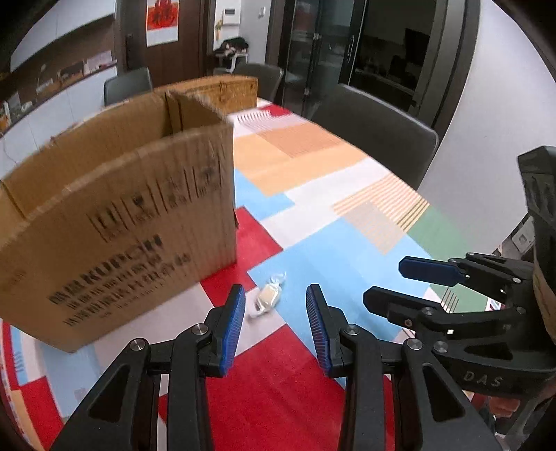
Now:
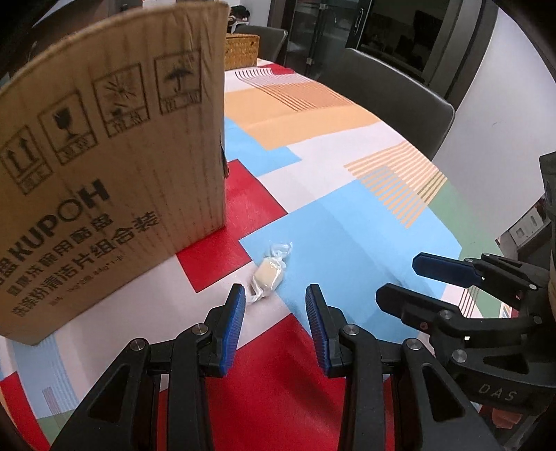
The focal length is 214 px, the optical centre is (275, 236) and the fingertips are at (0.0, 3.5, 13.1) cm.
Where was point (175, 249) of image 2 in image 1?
[200, 279]
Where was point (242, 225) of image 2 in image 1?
[249, 259]
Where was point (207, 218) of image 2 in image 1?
[224, 256]
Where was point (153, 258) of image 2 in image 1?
[184, 285]
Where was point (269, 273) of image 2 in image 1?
[269, 294]
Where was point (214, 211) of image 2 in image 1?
[229, 251]
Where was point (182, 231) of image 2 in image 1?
[206, 266]
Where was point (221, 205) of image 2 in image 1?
[234, 247]
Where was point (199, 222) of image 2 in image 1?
[218, 259]
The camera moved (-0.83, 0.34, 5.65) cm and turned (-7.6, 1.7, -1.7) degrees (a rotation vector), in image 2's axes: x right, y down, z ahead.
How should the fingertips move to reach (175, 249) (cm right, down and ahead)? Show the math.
In image 1: (200, 279)
Lens distortion: too large to triangulate
Depth by eye ≈ 14.0 cm
Right of the camera ≈ -7.1 cm
Down from the camera ≈ 1.0 cm
From the fingertips = (right, down, depth) - fingertips = (-7.1, 1.0, 14.0) - (0.0, 3.5, 13.1) = (-7.1, -2.5, 0.9) cm
Between the fingers? no
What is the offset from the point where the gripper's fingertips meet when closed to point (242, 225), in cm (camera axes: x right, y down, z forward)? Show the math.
In image 1: (249, 259)
Lens distortion: small
Without the rotation = (249, 259) rotated by (7.6, -1.7, 1.7) degrees = (242, 230)
Parallax in y = 230 - 225 = 5 px, too small to triangulate
Depth by eye ≈ 16.9 cm
Right of the camera = (x - centre x) * depth / focal length = (242 - 275) * 16.9 / 214 = -2.6 cm
Down from the camera = (y - centre y) * depth / focal length = (225 - 236) * 16.9 / 214 = -0.9 cm
From the fingertips = (right, down, depth) - fingertips = (-2.6, -0.9, 16.9) - (0.0, 3.5, 13.1) = (-2.6, -4.4, 3.8) cm
Between the fingers? no
